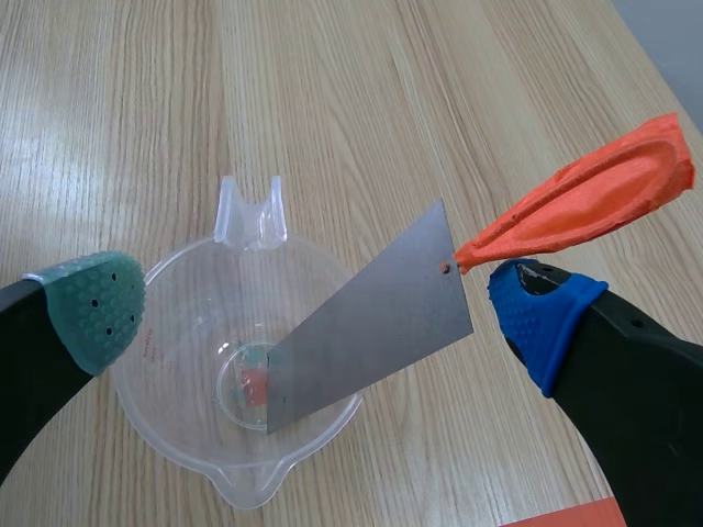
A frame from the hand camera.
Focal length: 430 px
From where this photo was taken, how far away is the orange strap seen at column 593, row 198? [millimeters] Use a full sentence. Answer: The distance between the lens and the orange strap seen at column 593, row 198 is 80 millimetres.
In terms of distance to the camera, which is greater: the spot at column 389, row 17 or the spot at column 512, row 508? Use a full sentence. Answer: Of the two, the spot at column 389, row 17 and the spot at column 512, row 508, the farther is the spot at column 389, row 17.
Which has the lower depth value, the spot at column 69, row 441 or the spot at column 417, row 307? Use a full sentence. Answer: Comparing the spot at column 69, row 441 and the spot at column 417, row 307, the smaller distance from the camera belongs to the spot at column 417, row 307.
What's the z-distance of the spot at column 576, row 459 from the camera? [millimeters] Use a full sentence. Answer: The depth at the spot at column 576, row 459 is 232 millimetres.
